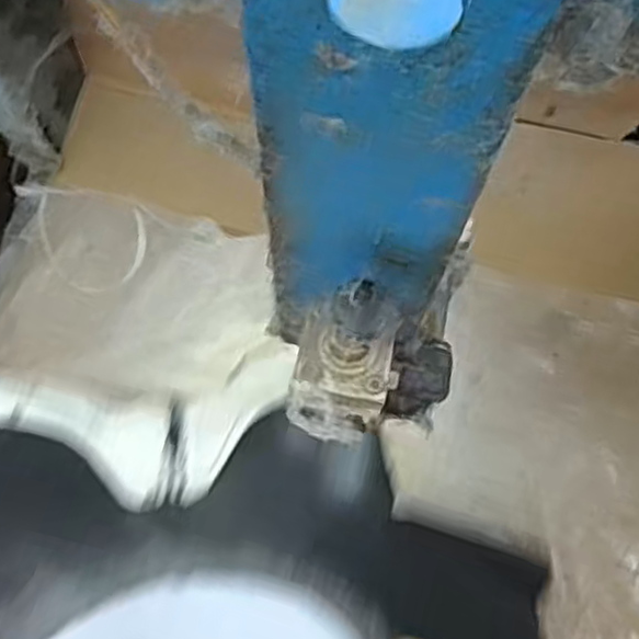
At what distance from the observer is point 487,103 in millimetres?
161

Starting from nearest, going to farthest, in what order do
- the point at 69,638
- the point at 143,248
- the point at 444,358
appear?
1. the point at 444,358
2. the point at 69,638
3. the point at 143,248

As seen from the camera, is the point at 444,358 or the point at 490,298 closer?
the point at 444,358

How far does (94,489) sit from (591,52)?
13.90 inches

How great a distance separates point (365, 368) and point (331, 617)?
0.658 feet

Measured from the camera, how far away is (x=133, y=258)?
672mm

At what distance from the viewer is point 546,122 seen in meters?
0.599

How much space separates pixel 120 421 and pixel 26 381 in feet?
0.203

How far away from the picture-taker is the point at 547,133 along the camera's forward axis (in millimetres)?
652

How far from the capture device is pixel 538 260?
73.7cm

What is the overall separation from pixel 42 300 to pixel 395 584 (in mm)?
411

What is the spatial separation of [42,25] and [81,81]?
84 mm

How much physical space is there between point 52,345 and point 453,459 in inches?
13.87

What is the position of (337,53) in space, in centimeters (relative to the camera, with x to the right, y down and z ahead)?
(0.3, -5.4, 15.2)

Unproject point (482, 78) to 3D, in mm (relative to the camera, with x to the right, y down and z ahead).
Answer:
(33, -49, 153)

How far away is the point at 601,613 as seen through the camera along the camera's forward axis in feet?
2.076

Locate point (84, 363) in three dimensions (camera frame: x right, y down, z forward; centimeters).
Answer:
(-20.2, 3.4, 67.8)

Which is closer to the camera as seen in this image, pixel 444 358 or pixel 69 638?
pixel 444 358

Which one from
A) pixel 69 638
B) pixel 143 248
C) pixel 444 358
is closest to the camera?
pixel 444 358

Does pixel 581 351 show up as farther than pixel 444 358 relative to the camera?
Yes

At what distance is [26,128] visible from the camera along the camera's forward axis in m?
0.657

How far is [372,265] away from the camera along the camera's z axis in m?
0.259

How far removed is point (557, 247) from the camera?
2.389ft
